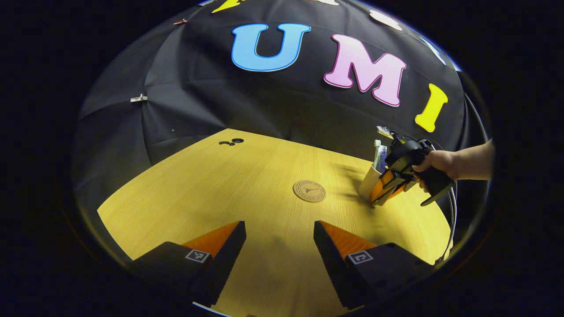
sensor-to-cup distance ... 13.1 in
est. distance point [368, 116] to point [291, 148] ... 14.5 in
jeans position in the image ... No jeans in view
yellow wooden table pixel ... [229, 185]
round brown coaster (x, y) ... [309, 191]
